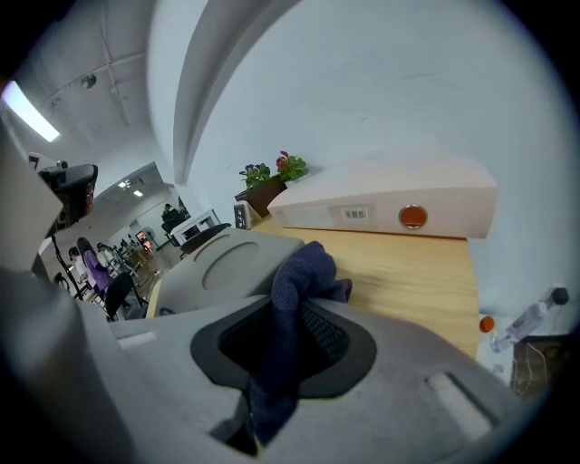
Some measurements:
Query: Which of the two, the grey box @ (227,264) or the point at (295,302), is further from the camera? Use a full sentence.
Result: When the grey box @ (227,264) and the point at (295,302) are compared by camera distance, the farther is the grey box @ (227,264).
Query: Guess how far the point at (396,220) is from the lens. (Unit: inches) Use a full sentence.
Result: From where the picture was taken, the point at (396,220) is about 4.9 inches away.
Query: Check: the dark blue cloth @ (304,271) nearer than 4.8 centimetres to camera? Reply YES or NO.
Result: NO.
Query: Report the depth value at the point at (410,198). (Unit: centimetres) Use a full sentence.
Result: The point at (410,198) is at a depth of 10.3 centimetres.
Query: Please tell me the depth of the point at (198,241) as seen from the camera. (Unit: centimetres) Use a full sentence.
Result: The point at (198,241) lies at roughly 101.9 centimetres from the camera.
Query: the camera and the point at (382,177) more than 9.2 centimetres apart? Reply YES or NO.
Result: YES.
